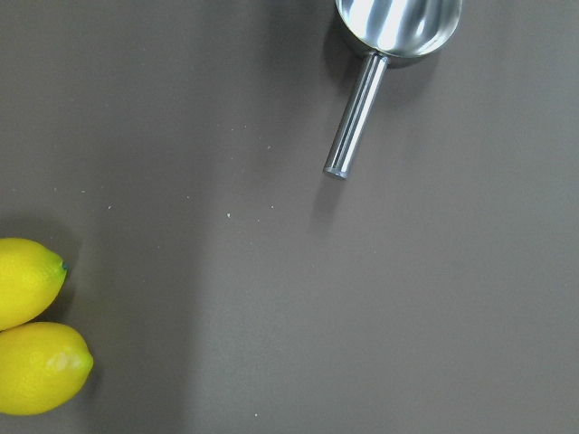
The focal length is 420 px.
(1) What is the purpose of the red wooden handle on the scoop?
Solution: The handle of the scoop is not red wood but shiny silver metal.
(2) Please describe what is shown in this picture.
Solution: The picture shows two yellow lemons at the left edge and a shiny metal scoop at the top, all resting on a plain grey-brown surface.
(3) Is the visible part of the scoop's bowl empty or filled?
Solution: It appears empty.
(4) How far off is the spot at pixel (197, 260) from the metal scoop at pixel (393, 23)?
Solution: 245 mm
